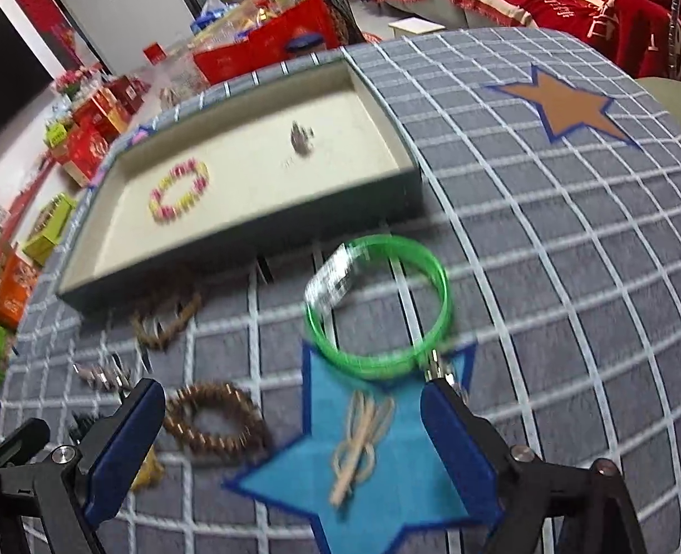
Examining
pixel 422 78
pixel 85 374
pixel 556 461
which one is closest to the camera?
pixel 556 461

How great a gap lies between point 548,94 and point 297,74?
0.834ft

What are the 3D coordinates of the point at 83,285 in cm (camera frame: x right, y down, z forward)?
(-18.9, 0.5, 20.1)

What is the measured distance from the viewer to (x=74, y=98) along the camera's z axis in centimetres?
178.8

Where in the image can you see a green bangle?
(381,308)

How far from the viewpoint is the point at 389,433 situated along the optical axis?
142 millimetres

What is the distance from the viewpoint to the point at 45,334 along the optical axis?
0.770ft

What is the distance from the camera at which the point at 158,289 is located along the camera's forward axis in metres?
0.219

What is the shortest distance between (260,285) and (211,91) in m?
0.378

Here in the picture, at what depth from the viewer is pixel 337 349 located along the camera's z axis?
0.171m

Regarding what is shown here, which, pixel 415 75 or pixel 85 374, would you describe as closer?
pixel 85 374

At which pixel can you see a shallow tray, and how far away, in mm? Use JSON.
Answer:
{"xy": [245, 250], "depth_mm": 207}

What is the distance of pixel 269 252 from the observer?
21.2cm

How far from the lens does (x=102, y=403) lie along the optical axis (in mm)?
180

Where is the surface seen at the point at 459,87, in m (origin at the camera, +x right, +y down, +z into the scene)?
(0.122, -0.184, 0.284)

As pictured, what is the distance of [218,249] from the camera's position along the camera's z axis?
0.661 ft

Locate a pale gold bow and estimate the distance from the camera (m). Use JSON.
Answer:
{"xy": [361, 447], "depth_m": 0.138}

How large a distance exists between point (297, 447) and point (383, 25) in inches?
103.39

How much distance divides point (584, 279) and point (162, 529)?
26.7 cm

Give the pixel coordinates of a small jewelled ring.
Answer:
(301,137)

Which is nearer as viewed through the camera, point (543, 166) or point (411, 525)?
point (411, 525)
